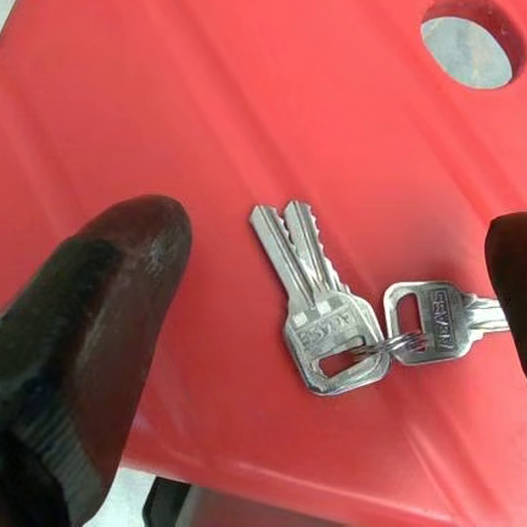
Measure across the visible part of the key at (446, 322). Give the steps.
Real size ≈ 1.7 cm
Endpoints: (442, 281), (450, 359)
Apparent size = sqrt((450 - 442)^2 + (359 - 281)^2) = 78 px
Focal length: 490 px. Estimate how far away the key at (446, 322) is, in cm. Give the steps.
Distance = focal length * real size / apparent size = 490 * 1.7 / 78 = 10.7 cm
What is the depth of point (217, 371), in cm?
10.2
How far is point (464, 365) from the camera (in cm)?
10.5
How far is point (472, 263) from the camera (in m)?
0.114
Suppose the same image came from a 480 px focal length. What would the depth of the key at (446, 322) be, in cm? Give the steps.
Distance = focal length * real size / apparent size = 480 * 1.7 / 78 = 10.5 cm
